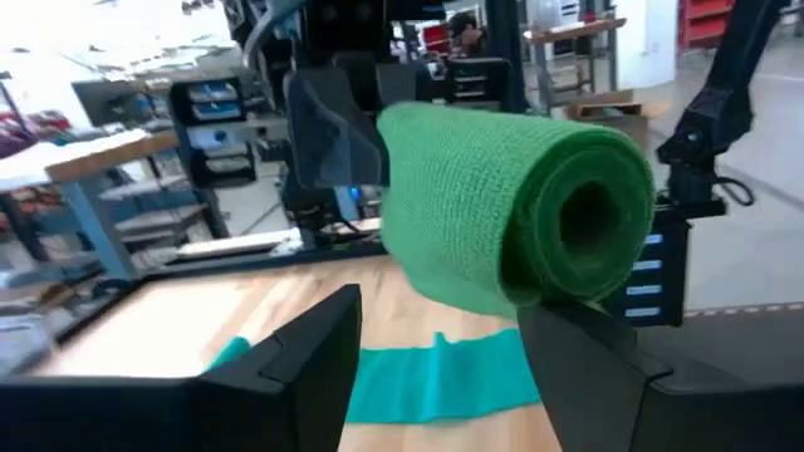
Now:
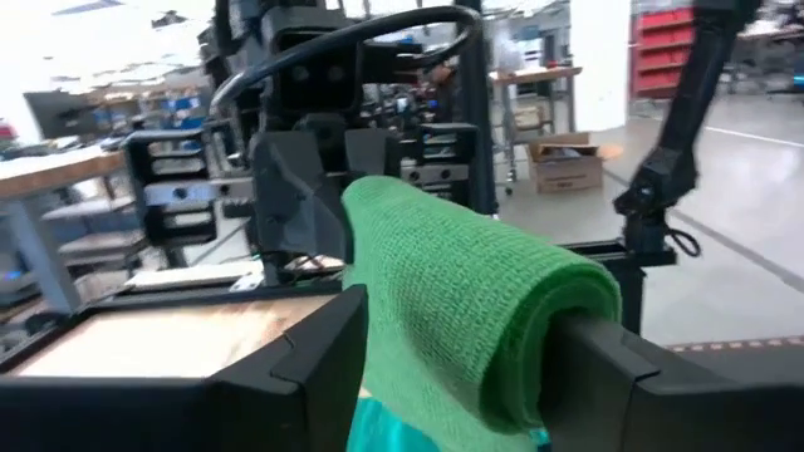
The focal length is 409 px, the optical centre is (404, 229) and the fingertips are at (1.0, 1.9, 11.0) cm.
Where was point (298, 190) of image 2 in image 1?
[332, 125]
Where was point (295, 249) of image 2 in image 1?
[331, 185]
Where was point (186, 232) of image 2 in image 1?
[228, 175]
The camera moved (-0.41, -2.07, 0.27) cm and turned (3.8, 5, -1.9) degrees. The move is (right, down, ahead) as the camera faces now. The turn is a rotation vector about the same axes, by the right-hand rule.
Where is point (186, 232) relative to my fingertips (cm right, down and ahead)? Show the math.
In image 1: (228, 175)
Lens distortion: small
With the camera's turn undone = (228, 175) rotated by (-3.8, -5, 1.9) degrees = (187, 194)
Shift in y = 194 - 232 = -38 px
Pixels from centre = 194 - 229 = -35 px
Depth = (focal length * move down - pixels from centre * move ahead) / shift = (409 * (-2.07) - (-35) * 0.27) / (-38) = (-846.63 - (-9.45)) / (-38) = -837.18 / (-38) = 22.0 cm
Right of the camera = (x - centre x) * depth / focal length = (186 - 404) * 22.0 / 409 = -11.7 cm
Down from the camera = (y - centre y) * depth / focal length = (232 - 229) * 22.0 / 409 = 0.2 cm
From the fingertips = (right, down, depth) - fingertips = (-11.7, 0.2, 22.0) - (1.0, 1.9, 11.0) = (-12.7, -1.7, 11.0) cm
Between the fingers? no
